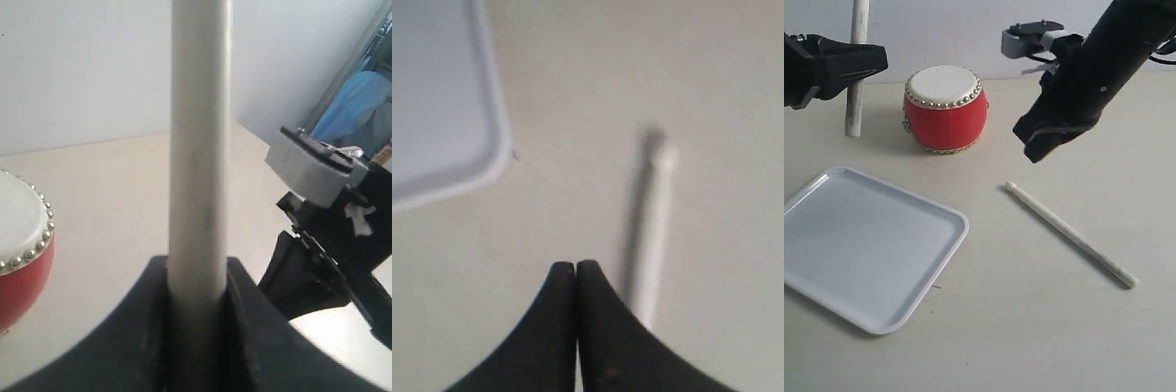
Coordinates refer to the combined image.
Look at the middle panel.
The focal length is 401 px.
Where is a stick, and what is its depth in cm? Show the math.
Location: (654, 229)
Edge pixels: (640, 228), (666, 232)
Size in pixels = √((666 - 640)² + (232 - 228)²) = 26 px
True size ≈ 1.5 cm
Depth = focal length × true size / size in pixels = 401 × 1.5 / 26 = 23.1 cm
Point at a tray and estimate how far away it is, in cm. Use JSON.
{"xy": [407, 123], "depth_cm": 26.6}
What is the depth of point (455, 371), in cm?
25.2
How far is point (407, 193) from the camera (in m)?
0.26
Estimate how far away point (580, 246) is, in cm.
24.0
